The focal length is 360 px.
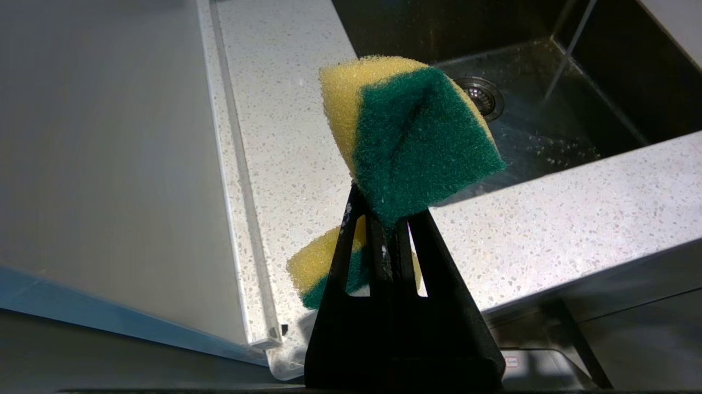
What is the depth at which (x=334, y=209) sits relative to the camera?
1.109 ft

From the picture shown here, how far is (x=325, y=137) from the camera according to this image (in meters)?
0.38

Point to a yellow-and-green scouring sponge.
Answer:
(409, 137)
